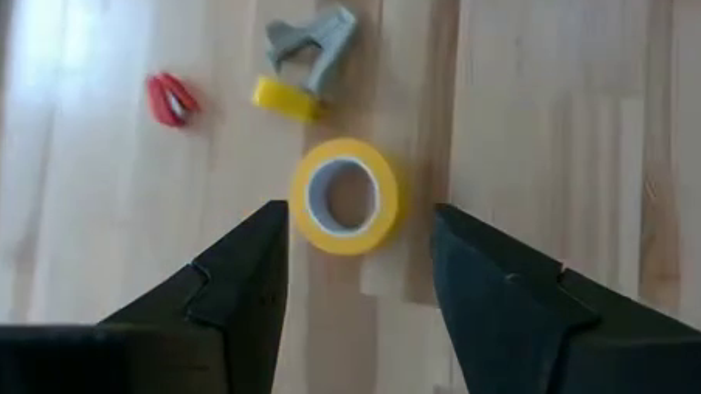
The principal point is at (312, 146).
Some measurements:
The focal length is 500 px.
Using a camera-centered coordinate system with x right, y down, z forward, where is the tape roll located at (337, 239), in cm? (1.3, 4.9, 26.4)
